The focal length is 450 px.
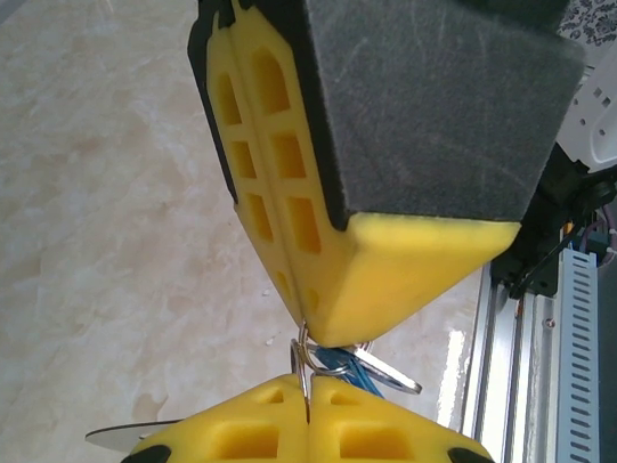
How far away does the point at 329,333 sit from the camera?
8.7 cm

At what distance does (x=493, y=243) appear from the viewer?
75mm

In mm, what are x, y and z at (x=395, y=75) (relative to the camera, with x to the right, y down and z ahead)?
(12, -21, 60)

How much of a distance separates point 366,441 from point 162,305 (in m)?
0.407

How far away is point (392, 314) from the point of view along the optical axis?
87 mm

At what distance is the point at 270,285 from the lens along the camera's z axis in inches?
18.42

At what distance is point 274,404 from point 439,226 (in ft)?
0.135

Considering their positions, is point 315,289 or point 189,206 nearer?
point 315,289

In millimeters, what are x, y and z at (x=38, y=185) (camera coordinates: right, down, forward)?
(-305, -52, 501)

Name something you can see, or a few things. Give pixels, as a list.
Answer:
- key (365,373)
- keyring (305,358)

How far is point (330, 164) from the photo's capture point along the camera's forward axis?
61 mm

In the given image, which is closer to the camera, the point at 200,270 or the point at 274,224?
the point at 274,224

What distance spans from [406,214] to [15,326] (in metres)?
0.473

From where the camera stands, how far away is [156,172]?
0.524 m

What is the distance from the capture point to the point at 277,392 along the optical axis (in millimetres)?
82

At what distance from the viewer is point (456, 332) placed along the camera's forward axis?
462mm

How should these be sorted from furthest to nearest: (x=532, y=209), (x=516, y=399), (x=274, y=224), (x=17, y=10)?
(x=17, y=10)
(x=532, y=209)
(x=516, y=399)
(x=274, y=224)

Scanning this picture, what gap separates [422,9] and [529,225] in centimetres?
48.7
